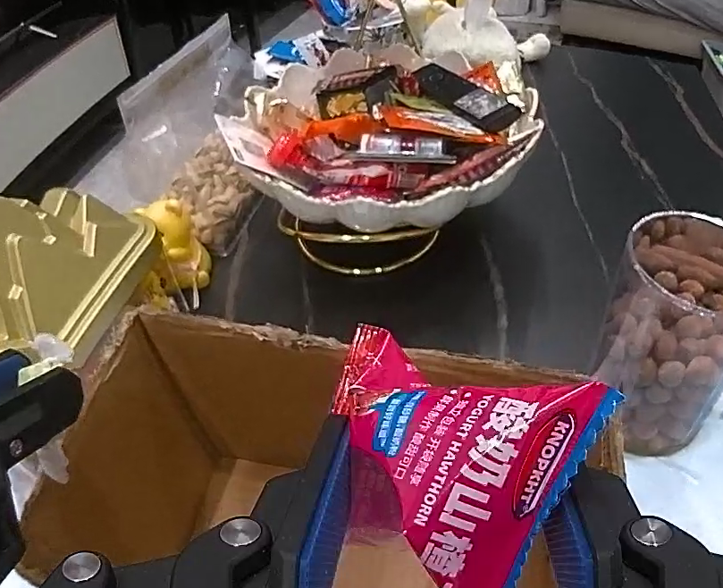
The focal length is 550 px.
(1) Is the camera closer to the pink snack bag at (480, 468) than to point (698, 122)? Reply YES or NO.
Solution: YES.
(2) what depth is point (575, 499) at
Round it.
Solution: That's 8 centimetres.
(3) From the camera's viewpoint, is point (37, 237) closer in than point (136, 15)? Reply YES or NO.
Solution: YES.
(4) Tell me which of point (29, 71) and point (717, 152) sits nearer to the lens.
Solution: The closer one is point (717, 152).
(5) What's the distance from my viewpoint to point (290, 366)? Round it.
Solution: Estimated at 26 centimetres.
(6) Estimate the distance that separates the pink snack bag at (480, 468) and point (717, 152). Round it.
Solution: The distance is about 70 centimetres.
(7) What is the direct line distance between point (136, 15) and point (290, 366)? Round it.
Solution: Straight line: 167 centimetres.
